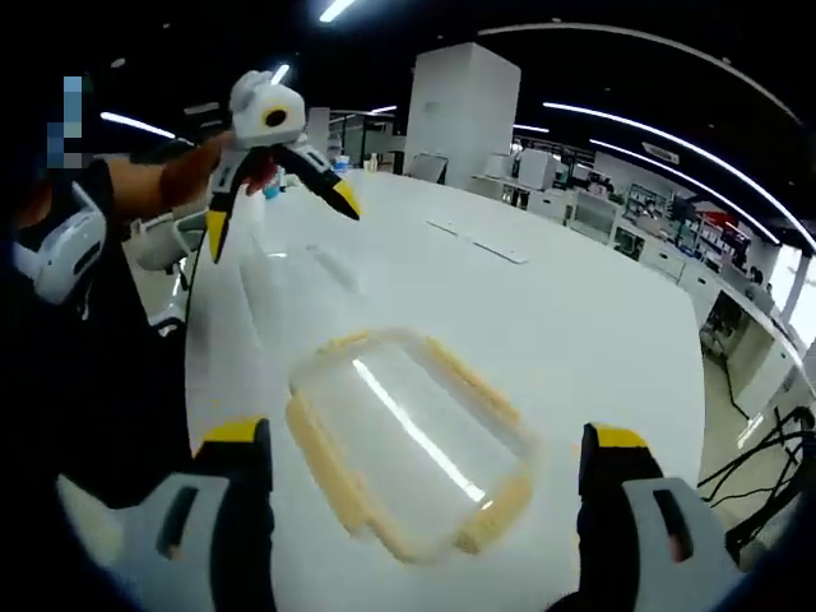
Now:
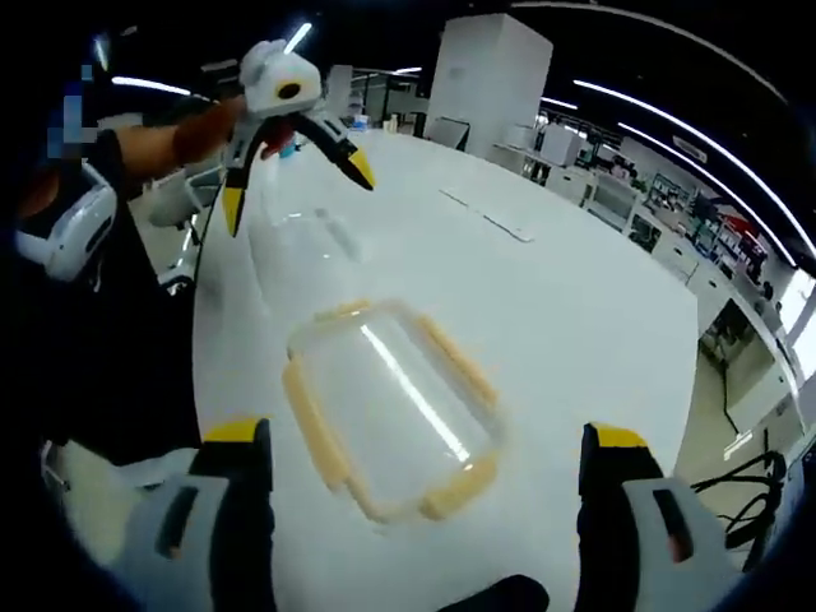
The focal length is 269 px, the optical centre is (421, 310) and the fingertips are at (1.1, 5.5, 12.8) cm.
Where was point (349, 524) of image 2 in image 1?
[378, 568]
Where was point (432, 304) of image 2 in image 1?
[438, 329]
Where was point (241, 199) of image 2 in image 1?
[225, 223]
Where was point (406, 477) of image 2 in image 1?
[434, 511]
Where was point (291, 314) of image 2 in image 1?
[290, 348]
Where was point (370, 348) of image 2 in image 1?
[379, 379]
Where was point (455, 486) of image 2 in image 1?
[491, 514]
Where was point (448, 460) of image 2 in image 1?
[478, 488]
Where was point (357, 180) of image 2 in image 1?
[343, 211]
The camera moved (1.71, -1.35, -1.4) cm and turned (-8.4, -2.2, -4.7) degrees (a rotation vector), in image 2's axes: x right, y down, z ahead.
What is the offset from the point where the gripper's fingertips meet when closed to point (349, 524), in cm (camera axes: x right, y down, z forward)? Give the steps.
Match in image 1: (378, 568)
Lens distortion: significant, but it mostly cancels in the depth
With the camera's turn undone = (378, 568) rotated by (8.4, 2.2, 4.7) degrees = (376, 497)
Shift in x = 376 - 349 = 27 px
Pixels from centre = 376 - 421 = -45 px
Depth = (focal length * move right - pixels from centre * move ahead) / shift = (269 * 1.71 - (-45) * (-1.4)) / 27 = (459.99 - 63) / 27 = 396.99 / 27 = 14.7 cm
Right of the camera ~ -5.3 cm
Down from the camera ~ 15.9 cm
Offset = (right, down, depth) - fingertips = (-5.3, 15.9, 14.7) - (1.1, 5.5, 12.8) = (-6.4, 10.4, 1.9) cm
Between the fingers? no
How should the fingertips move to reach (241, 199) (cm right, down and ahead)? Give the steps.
Match in image 1: (225, 223)
Lens distortion: too large to triangulate
Estimated depth ~ 20.2 cm
Right of the camera ~ -17.5 cm
Down from the camera ~ -10.8 cm
Offset = (right, down, depth) - fingertips = (-17.5, -10.8, 20.2) - (1.1, 5.5, 12.8) = (-18.6, -16.3, 7.4) cm
Between the fingers? no
